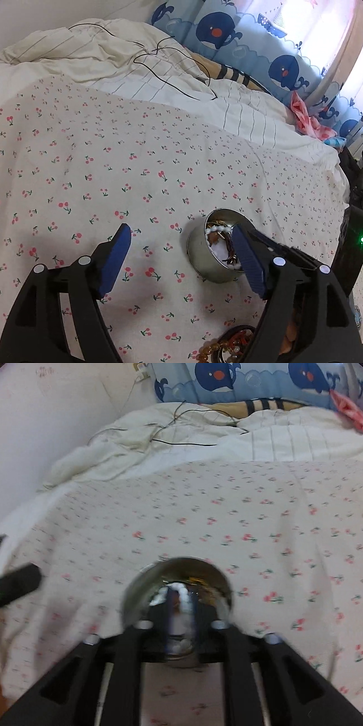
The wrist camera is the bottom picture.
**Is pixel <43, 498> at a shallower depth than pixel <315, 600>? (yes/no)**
no

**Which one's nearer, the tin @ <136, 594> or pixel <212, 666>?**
pixel <212, 666>

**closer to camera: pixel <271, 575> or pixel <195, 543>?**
pixel <271, 575>

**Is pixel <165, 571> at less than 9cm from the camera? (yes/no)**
no

